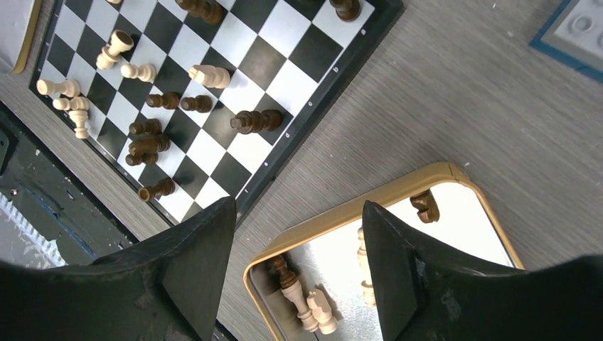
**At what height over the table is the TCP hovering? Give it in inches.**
4.6 inches.

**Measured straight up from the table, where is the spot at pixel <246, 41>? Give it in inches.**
0.7 inches.

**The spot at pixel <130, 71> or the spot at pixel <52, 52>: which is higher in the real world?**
The spot at pixel <130, 71>.

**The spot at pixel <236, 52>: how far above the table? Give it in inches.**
0.7 inches.

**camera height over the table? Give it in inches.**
9.9 inches.

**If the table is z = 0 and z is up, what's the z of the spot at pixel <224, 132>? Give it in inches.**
0.7 inches.

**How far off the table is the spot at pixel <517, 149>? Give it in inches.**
0.0 inches.

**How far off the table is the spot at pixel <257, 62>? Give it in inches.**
0.7 inches.

